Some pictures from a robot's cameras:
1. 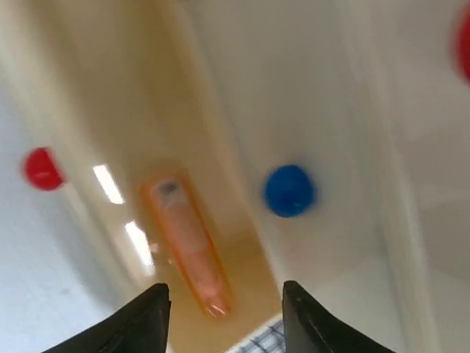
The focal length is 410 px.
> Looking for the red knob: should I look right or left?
left
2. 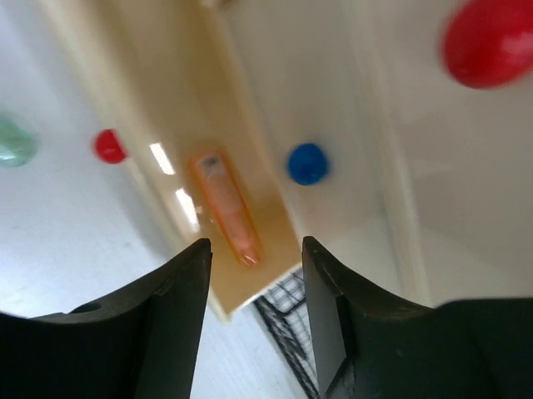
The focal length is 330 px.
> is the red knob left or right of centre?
left
